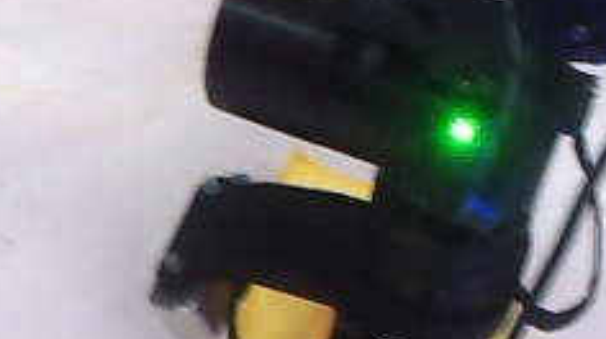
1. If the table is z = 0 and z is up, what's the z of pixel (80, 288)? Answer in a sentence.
It's 0.0 in up.
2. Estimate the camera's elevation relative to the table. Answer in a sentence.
It's 17.4 in up.
